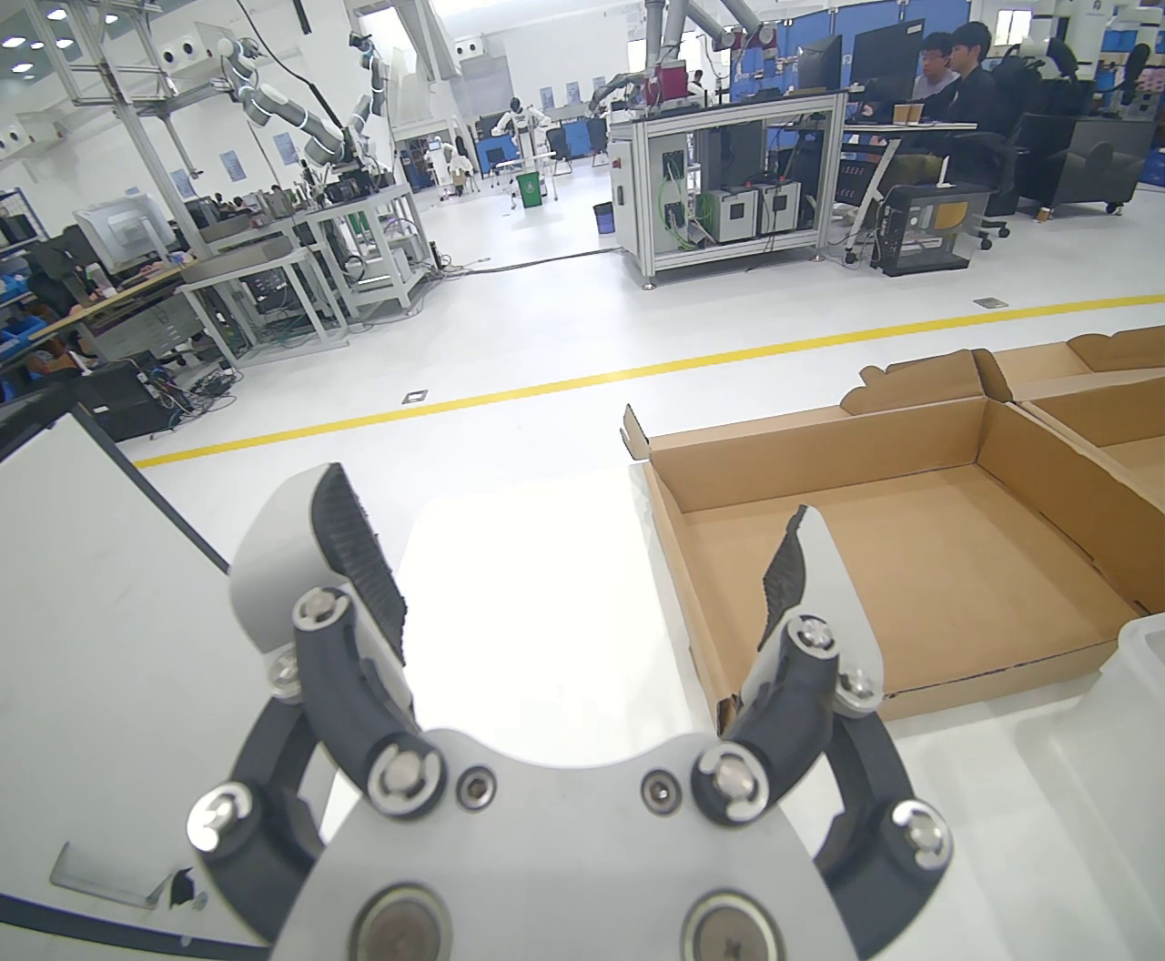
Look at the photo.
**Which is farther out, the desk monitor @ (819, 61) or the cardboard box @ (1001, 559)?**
The desk monitor

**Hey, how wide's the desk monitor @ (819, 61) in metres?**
About 0.25m

